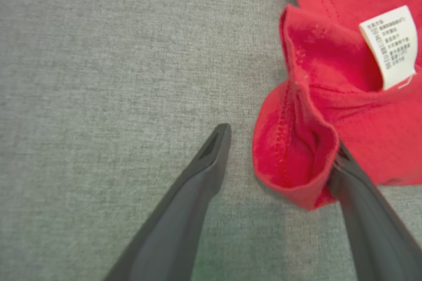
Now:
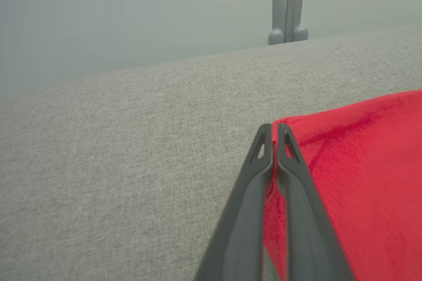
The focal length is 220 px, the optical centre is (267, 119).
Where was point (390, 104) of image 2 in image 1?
out of view
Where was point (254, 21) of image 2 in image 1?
out of view
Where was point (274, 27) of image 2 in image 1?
out of view
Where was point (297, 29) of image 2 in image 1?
out of view
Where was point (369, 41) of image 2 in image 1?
out of view
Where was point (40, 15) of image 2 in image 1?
out of view
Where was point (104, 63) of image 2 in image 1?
out of view
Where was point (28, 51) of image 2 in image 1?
out of view
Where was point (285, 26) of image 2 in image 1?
out of view
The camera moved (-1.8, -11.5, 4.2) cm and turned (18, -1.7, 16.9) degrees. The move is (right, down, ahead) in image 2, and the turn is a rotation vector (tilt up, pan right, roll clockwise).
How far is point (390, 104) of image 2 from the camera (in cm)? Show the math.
In image 1: out of view, so can't triangulate
Estimated depth ~ 17.4 cm
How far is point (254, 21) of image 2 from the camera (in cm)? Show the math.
In image 1: out of view, so can't triangulate
Estimated depth ~ 52.2 cm
